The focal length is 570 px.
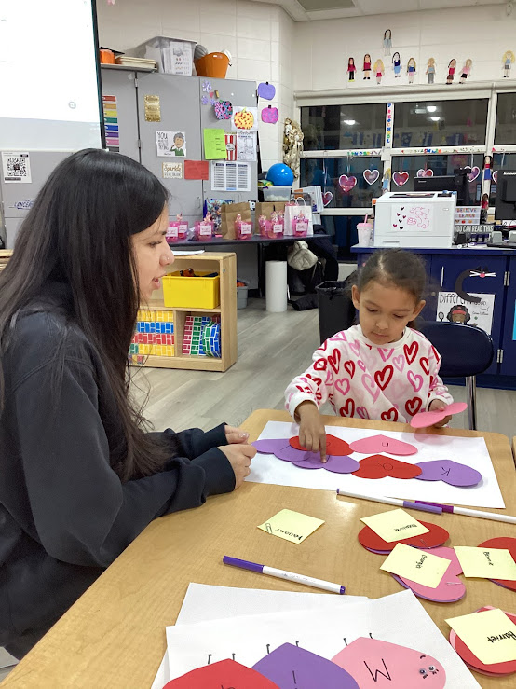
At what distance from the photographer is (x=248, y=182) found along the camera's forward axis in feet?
18.3

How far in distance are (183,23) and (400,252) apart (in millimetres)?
5014

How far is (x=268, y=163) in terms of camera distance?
20.1 feet

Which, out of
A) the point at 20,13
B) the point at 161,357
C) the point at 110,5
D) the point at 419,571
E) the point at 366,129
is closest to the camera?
the point at 419,571

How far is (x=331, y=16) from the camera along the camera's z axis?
598 cm

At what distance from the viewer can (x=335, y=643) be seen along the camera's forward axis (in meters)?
0.60

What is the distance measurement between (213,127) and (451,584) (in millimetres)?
5256

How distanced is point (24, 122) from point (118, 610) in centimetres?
300

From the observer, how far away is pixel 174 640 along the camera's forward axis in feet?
1.97

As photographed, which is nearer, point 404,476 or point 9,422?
point 9,422

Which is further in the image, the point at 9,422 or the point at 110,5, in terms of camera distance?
the point at 110,5

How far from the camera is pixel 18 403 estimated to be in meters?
0.72

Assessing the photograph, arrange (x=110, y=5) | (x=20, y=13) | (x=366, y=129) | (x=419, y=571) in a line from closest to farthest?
(x=419, y=571) → (x=20, y=13) → (x=110, y=5) → (x=366, y=129)

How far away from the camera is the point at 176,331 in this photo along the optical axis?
380cm

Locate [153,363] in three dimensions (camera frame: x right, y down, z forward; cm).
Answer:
(-71, 13, 388)

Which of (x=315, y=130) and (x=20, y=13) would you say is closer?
(x=20, y=13)

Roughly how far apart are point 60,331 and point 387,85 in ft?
20.4

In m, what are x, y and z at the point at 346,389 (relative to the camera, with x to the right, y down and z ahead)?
(0.24, 0.12, 1.55)

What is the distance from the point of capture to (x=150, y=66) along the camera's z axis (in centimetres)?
490

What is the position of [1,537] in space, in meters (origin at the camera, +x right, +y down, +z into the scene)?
(-0.37, 0.28, 0.82)

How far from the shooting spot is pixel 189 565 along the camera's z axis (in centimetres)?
74

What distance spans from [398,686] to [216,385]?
2973 millimetres

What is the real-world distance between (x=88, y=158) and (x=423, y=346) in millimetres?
1022
